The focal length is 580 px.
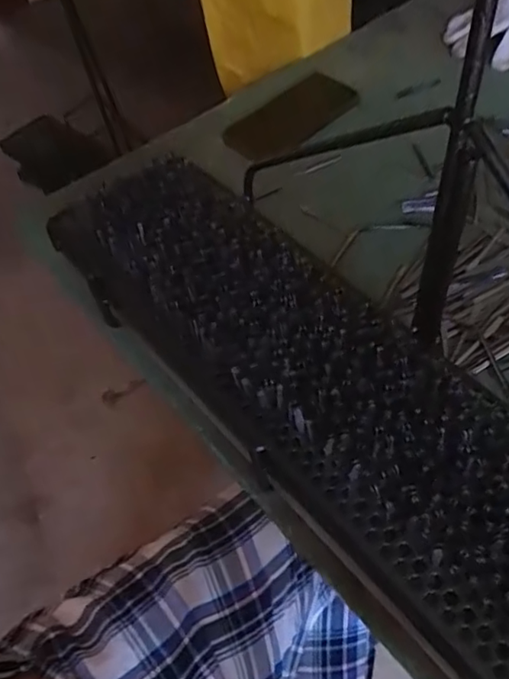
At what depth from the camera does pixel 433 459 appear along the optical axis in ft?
1.09

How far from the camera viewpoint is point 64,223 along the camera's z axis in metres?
0.54

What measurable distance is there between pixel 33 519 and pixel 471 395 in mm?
1021

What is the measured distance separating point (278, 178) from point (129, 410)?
2.469ft

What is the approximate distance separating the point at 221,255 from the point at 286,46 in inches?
20.66

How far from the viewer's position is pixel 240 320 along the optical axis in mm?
417

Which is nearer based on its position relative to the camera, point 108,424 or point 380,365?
point 380,365

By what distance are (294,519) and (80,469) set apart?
2.851ft

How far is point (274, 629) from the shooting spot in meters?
0.44

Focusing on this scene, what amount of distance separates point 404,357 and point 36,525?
97.5cm

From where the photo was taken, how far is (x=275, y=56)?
2.813ft

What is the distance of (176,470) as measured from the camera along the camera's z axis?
1.09 m

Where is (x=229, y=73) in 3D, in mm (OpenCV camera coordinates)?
(-31, -372, 858)

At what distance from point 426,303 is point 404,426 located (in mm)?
91

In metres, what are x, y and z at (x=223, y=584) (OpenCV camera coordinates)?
(-0.023, 0.192, 0.445)

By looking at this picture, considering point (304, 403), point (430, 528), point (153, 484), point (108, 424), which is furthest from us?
point (108, 424)

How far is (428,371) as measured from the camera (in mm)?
373

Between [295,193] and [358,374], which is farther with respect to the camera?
[295,193]

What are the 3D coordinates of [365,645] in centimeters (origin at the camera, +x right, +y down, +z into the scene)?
(10.4, 29.0, 52.0)

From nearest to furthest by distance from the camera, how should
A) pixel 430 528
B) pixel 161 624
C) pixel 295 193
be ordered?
pixel 430 528 < pixel 161 624 < pixel 295 193

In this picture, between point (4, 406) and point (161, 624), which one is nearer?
point (161, 624)

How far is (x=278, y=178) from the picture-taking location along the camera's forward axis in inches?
24.61

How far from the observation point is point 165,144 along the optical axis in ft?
2.28
